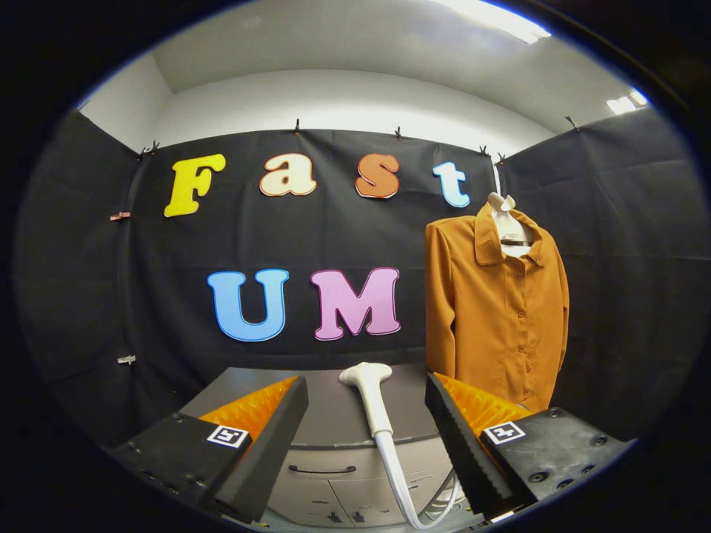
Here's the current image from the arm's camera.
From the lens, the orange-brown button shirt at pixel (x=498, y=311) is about 46.4cm away.
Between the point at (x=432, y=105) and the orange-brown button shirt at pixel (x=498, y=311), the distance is 154.9cm.
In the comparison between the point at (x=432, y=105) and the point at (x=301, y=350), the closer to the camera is the point at (x=301, y=350).
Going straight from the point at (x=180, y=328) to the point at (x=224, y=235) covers 48.4cm.
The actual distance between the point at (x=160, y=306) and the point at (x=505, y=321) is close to 120.8cm.
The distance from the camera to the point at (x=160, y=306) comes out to 76.5cm.
